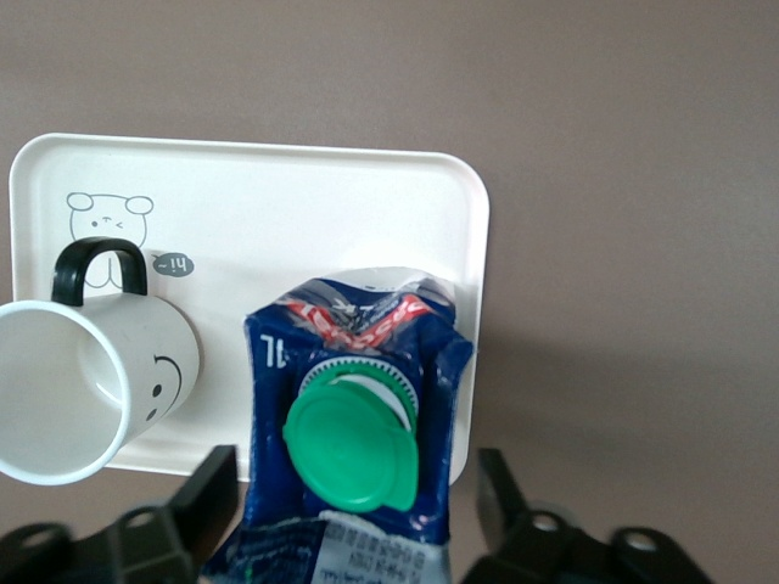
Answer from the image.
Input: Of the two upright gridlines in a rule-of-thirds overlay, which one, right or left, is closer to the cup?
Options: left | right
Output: left
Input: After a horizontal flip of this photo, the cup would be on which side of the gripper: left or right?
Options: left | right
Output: right
